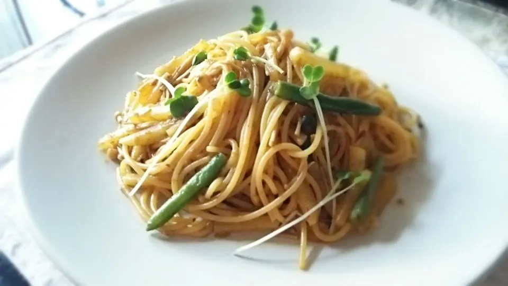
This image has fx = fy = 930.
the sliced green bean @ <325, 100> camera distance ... 43 cm
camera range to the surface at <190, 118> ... 44 cm
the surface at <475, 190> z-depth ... 40 cm
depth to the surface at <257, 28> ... 49 cm
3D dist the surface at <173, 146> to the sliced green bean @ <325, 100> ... 8 cm
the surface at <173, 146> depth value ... 44 cm
